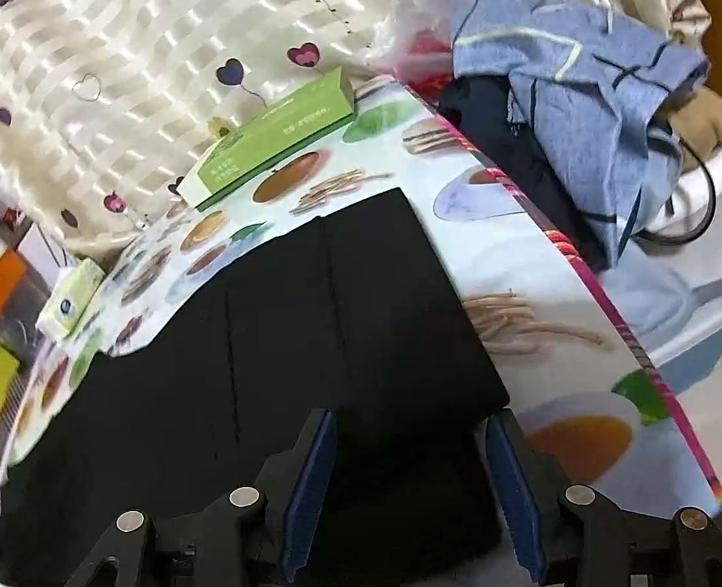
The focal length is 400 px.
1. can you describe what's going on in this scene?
a gripper is reaching over a table where a black piece of fabric lies partly folded on a food-print cover. a long green box sits near the back by some pale heart-patterned material. off to the right there's a heap of clothes, including something blue with dark and light lines.
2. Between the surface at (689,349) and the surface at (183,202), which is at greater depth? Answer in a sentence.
I'd go with the surface at (183,202).
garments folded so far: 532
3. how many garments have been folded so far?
532 garments
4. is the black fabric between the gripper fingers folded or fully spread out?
partly folded over
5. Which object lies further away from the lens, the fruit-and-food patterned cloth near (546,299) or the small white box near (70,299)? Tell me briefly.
the small white box
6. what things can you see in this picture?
there's a black piece of fabric, a food-print table cover, a long green box, a small pale box, a pile of clothes, heart-patterned material and two gripper fingers.
